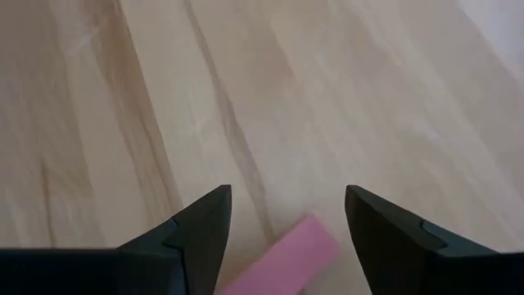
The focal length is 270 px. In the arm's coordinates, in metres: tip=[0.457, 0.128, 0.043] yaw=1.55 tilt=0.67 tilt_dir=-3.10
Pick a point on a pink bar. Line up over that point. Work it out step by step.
Pink bar: at (282, 262)
Going straight down, the gripper lands at: (286, 206)
Offset right in the image ≈ -0.002 m
Offset up in the image ≈ -0.029 m
Image right, in the arm's axes = (cos(yaw), sin(yaw)) = (cos(1.55), sin(1.55)) = (0.021, 1.000)
Image up, in the arm's axes = (-sin(yaw), cos(yaw)) = (-1.000, 0.021)
Move = offset right × image right + offset up × image up = -0.002 × (0.021, 1.000) + (-0.029) × (-1.000, 0.021) = (0.029, -0.003) m
Target = tip + move = (0.457, 0.128) + (0.029, -0.003) = (0.486, 0.125) m
Distance to move = √(0.029² + (-0.003)²) = 0.029 m
Lined up before moving (within 0.02 m)? 0.029 ≥ 0.02, so no
